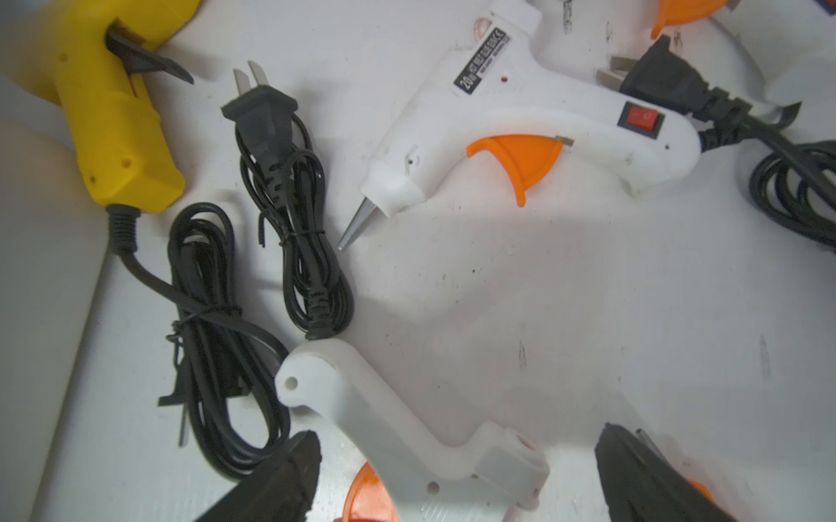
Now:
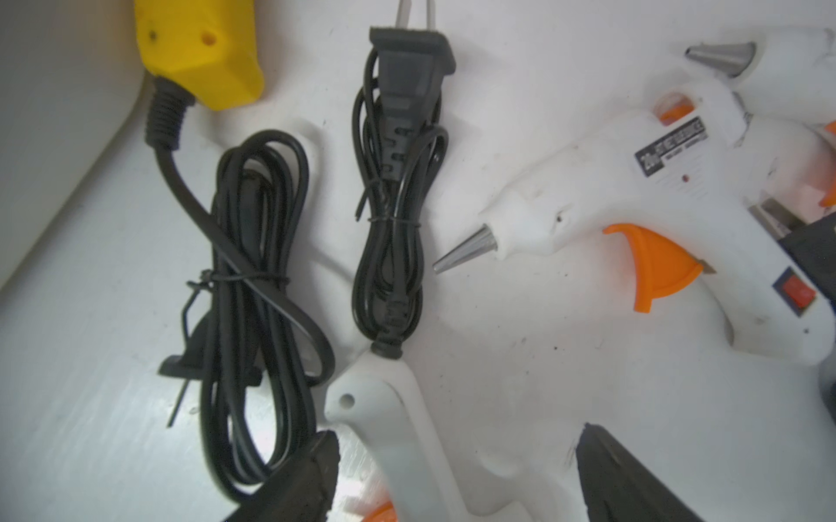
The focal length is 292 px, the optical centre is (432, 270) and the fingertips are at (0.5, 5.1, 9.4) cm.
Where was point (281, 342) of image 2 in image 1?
[244, 356]
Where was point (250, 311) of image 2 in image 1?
[215, 340]
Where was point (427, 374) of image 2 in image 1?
[375, 339]
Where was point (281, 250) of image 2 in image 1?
[226, 287]
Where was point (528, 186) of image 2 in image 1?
[380, 150]
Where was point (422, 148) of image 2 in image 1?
[287, 172]
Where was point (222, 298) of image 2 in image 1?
[187, 336]
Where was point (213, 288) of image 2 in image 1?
[181, 332]
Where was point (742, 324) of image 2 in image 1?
[622, 171]
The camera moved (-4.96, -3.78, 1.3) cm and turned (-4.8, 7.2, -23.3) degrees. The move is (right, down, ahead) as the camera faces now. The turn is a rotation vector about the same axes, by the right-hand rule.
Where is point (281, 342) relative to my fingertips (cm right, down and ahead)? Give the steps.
Same point in image 1: (244, 356)
Lens distortion: small
Corrected for the turn = (244, 356) rotated by (4.8, -7.2, 23.3) degrees = (174, 242)
Parallax in x = 174 - 281 = -107 px
Pixels from centre = 174 - 432 = -258 px
Depth = (focal length * move right - pixels from centre * move ahead) / parallax = (292 * (-4.96) - (-258) * 1.3) / (-107) = (-1448.32 - (-335.4)) / (-107) = -1112.92 / (-107) = 10.4 cm
Right of the camera = (x - centre x) * depth / focal length = (281 - 432) * 10.4 / 292 = -5.4 cm
Down from the camera = (y - centre y) * depth / focal length = (342 - 270) * 10.4 / 292 = 2.6 cm
From the fingertips = (right, down, depth) - fingertips = (-5.4, 2.6, 10.4) - (0.5, 5.1, 9.4) = (-5.9, -2.5, 1.0) cm
If I closed now, would that point be between the fingertips? no
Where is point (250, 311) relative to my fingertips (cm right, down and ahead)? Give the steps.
Same point in image 1: (215, 340)
Lens distortion: small
Corrected for the turn = (215, 340) rotated by (4.8, -7.2, 23.3) degrees = (147, 213)
Parallax in x = 147 - 250 = -103 px
Pixels from centre = 147 - 432 = -285 px
Depth = (focal length * move right - pixels from centre * move ahead) / parallax = (292 * (-4.96) - (-285) * 1.3) / (-103) = (-1448.32 - (-370.5)) / (-103) = -1077.82 / (-103) = 10.5 cm
Right of the camera = (x - centre x) * depth / focal length = (250 - 432) * 10.5 / 292 = -6.5 cm
Down from the camera = (y - centre y) * depth / focal length = (311 - 270) * 10.5 / 292 = 1.5 cm
From the fingertips = (right, down, depth) - fingertips = (-6.5, 1.5, 10.5) - (0.5, 5.1, 9.4) = (-7.0, -3.6, 1.1) cm
If I closed now, would that point be between the fingertips? no
